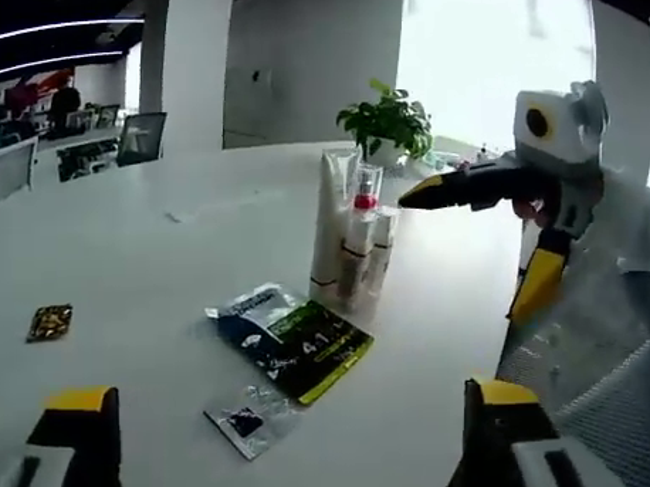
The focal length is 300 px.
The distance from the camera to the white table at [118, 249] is 40.9cm.
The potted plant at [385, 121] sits 107.1cm from the camera.
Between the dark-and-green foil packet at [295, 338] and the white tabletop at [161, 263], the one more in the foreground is the dark-and-green foil packet.
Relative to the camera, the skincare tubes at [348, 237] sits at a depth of 32.5cm.
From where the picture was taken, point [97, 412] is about 6.5cm away.
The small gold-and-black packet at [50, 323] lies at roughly 23.5cm from the camera.
